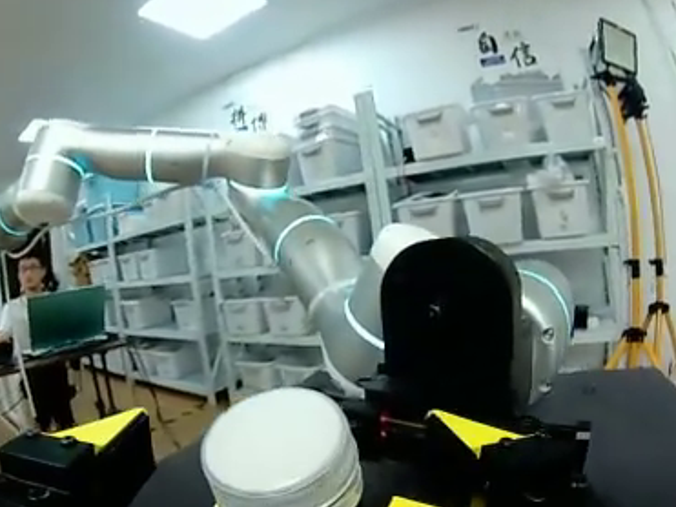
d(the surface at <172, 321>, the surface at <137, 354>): 0.42m
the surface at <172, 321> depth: 2.91m
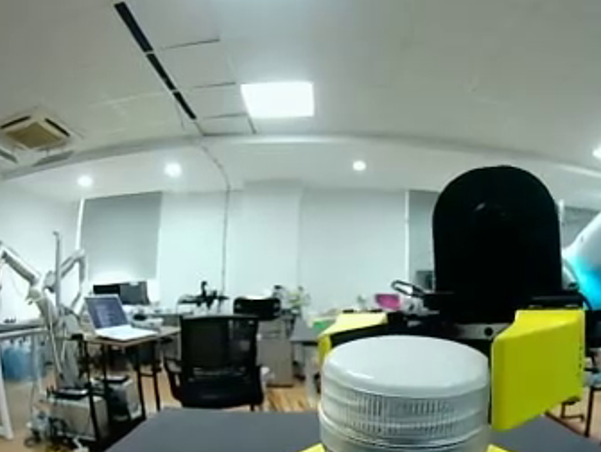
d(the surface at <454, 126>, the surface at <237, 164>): 1.53m
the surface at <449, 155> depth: 2.46m
